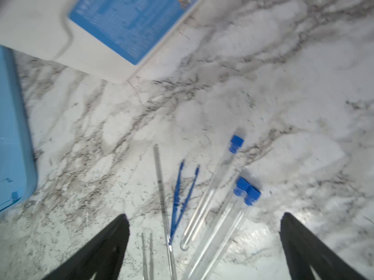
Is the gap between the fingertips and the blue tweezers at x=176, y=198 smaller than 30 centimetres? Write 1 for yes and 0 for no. 1
